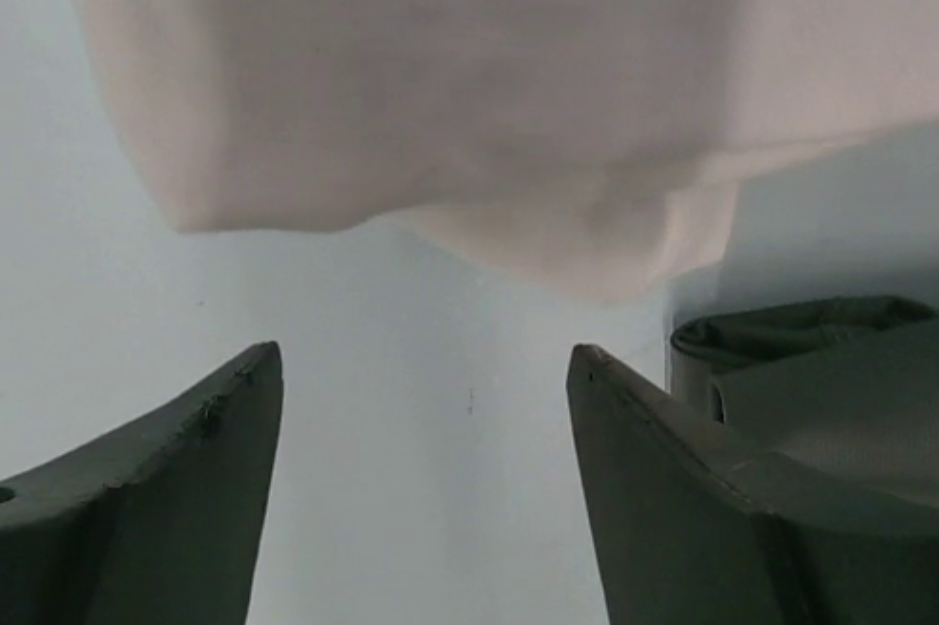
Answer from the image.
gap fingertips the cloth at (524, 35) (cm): 6.5
